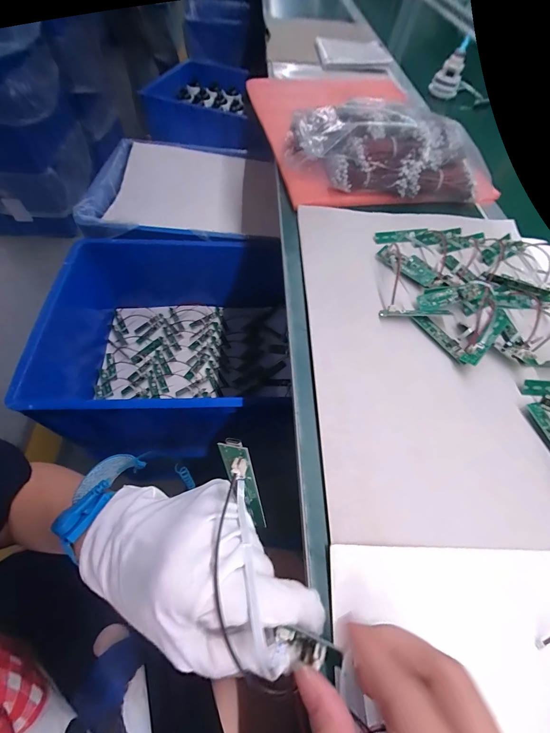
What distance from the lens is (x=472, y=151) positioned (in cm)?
52.9

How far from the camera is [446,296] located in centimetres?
38.5

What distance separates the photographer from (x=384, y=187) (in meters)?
0.50

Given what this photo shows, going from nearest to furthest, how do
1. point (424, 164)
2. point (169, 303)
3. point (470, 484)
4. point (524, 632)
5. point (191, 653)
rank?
point (191, 653)
point (524, 632)
point (470, 484)
point (424, 164)
point (169, 303)

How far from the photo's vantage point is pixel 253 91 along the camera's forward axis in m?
0.77

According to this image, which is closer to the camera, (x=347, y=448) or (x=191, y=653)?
(x=191, y=653)

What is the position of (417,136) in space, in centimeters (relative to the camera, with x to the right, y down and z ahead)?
(21.7, -35.1, 46.4)

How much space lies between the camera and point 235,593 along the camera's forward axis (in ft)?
0.44

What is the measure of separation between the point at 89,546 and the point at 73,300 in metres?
0.75

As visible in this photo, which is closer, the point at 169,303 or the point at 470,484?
the point at 470,484

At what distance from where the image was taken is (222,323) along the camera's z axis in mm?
818

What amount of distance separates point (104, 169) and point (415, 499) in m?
1.10

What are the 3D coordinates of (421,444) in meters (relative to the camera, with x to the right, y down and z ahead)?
(0.146, 0.078, 0.304)

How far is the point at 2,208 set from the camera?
137.4cm

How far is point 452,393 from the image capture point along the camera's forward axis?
333 millimetres

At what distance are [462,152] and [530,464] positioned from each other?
0.51 meters

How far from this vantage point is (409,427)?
1.019 ft

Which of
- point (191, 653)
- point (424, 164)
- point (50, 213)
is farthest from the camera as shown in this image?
point (50, 213)

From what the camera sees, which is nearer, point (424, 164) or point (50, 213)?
point (424, 164)

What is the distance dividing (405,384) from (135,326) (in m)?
0.70

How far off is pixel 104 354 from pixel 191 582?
2.462ft

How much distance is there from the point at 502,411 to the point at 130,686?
44.0 centimetres

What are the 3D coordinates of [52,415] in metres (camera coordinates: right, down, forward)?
(-0.360, 0.080, 0.494)
